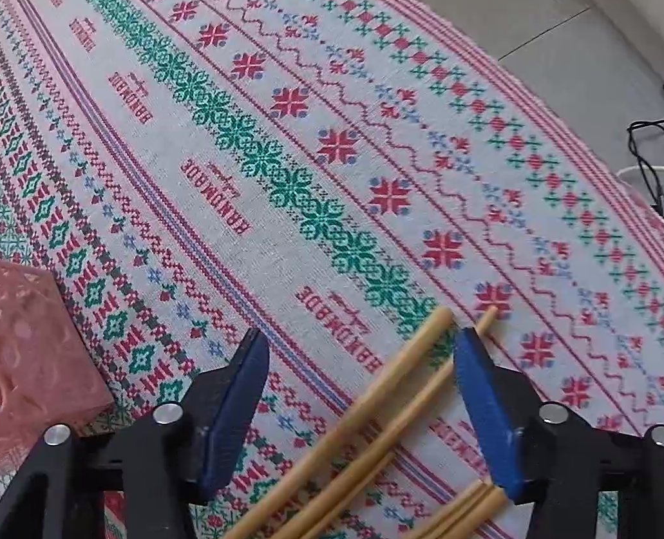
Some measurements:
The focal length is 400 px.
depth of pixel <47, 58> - 16.3 centimetres
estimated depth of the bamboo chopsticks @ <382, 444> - 13.8 centimetres
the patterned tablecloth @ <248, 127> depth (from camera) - 15.3 centimetres
